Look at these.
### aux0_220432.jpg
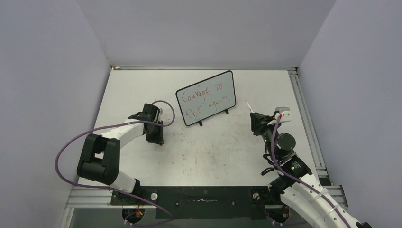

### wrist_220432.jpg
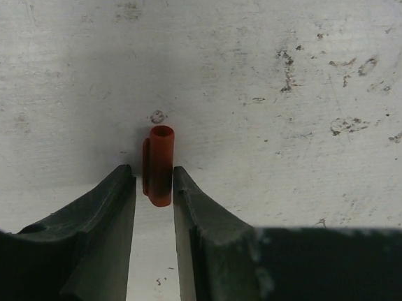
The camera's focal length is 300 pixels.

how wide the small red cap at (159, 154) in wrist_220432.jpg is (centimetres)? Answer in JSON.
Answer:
{"estimate_cm": 1.5}
